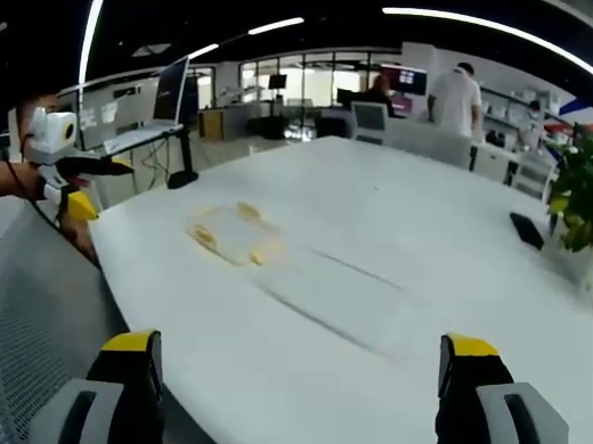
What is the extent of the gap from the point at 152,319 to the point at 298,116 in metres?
5.66

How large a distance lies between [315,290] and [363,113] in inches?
97.91

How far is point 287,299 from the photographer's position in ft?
0.93

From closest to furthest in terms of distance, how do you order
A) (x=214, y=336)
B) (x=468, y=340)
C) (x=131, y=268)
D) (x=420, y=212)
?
(x=468, y=340) < (x=214, y=336) < (x=131, y=268) < (x=420, y=212)

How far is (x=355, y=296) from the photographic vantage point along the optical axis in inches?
11.33

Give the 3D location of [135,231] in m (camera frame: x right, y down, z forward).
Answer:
(-0.328, 0.017, 0.413)

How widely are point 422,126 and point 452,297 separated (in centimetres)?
102.5

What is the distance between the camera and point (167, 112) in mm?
706

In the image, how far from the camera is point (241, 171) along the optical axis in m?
0.71

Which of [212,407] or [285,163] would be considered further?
[285,163]

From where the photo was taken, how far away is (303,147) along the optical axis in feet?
3.29

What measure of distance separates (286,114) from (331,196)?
5.40m

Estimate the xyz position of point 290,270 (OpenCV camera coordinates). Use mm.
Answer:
(-9, 67, 331)

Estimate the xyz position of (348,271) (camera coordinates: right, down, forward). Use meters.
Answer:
(0.073, 0.069, 0.330)

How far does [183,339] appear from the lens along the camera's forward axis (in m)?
0.22

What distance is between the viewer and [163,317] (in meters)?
0.25

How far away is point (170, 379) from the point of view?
7.05 inches

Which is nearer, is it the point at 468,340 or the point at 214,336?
the point at 468,340

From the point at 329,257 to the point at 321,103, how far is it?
579.9cm

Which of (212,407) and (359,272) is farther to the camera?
(359,272)

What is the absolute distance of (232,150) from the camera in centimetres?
413.9

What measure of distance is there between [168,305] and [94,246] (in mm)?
288

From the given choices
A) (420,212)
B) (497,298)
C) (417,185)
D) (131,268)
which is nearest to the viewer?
(497,298)
